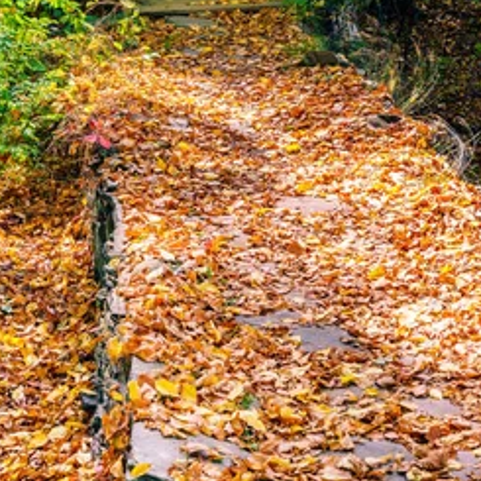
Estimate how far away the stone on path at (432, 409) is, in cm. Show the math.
Endpoints: (403, 404), (461, 410)
True size ~ 27.7 cm
Size in pixels = sqrt((461 - 403)**2 + (410 - 404)**2) = 58 px
Focal length ~ 1040 px
Depth = focal length * true size / size in pixels = 1040 * 27.7 / 58 = 496.7 cm
